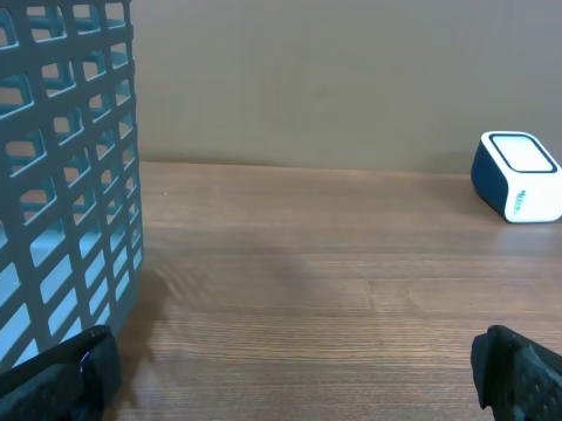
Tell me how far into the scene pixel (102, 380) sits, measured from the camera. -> 90 mm
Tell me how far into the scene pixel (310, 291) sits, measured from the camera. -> 368 mm
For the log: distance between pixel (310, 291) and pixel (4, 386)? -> 315 mm
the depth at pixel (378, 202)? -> 526 mm
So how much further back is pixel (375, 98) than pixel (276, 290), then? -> 199 mm
